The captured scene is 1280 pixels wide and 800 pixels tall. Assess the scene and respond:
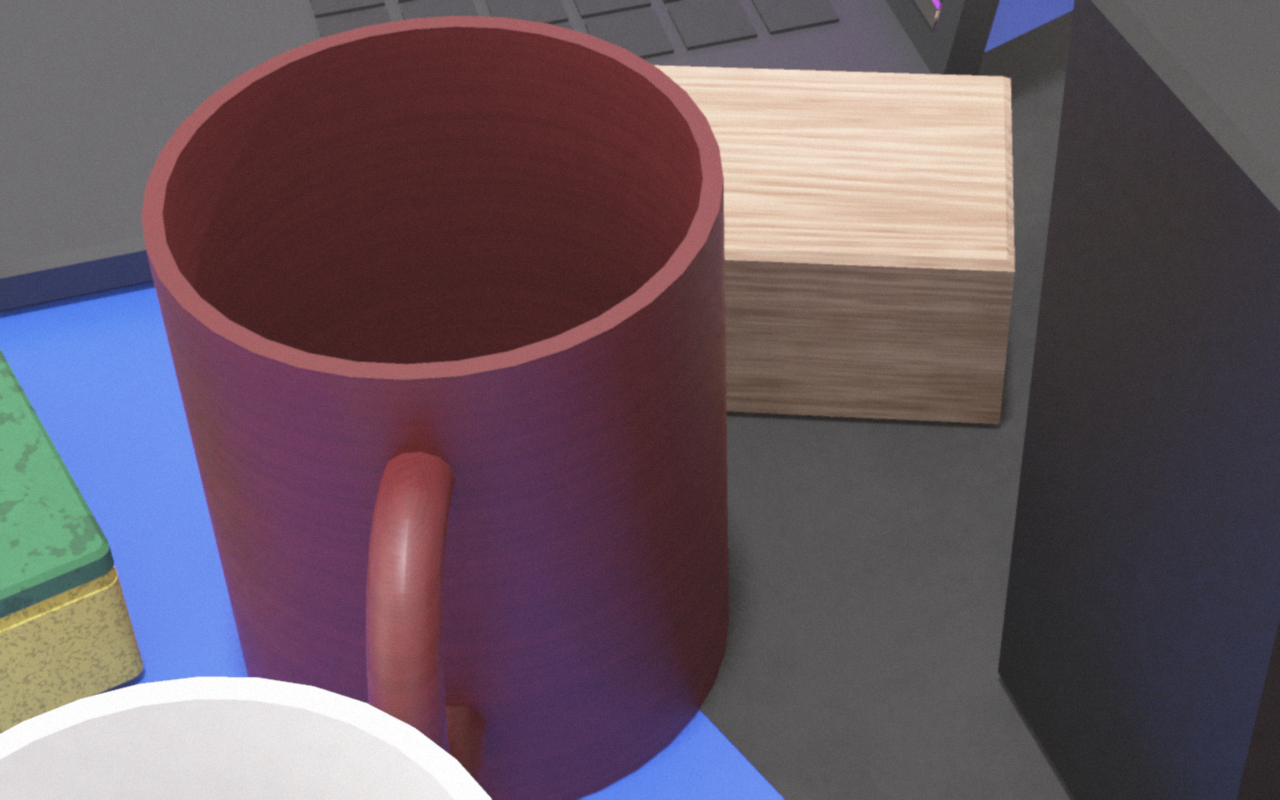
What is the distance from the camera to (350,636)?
0.34 m

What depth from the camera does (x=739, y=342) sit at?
42.1 centimetres

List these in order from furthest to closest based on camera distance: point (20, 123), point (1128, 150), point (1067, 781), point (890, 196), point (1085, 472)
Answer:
point (20, 123) → point (890, 196) → point (1067, 781) → point (1085, 472) → point (1128, 150)

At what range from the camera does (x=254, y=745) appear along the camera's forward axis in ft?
0.84

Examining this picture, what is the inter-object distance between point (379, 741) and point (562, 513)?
0.276ft

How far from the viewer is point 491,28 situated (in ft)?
1.18

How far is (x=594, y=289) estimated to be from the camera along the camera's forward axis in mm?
391

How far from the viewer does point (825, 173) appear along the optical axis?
42.2cm

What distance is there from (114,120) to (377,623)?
0.742ft

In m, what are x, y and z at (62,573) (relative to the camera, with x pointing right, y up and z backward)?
(-0.093, -0.028, -0.368)

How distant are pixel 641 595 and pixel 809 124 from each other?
122mm

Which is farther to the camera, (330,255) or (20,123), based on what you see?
(20,123)

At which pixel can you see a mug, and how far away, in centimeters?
(520, 452), 31.5 centimeters

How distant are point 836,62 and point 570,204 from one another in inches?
5.26

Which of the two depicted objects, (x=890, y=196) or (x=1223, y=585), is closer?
(x=1223, y=585)

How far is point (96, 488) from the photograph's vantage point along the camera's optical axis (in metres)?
0.43

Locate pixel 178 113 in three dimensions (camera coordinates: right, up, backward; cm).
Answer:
(-9.9, 6.1, -49.1)

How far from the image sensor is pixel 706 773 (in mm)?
375
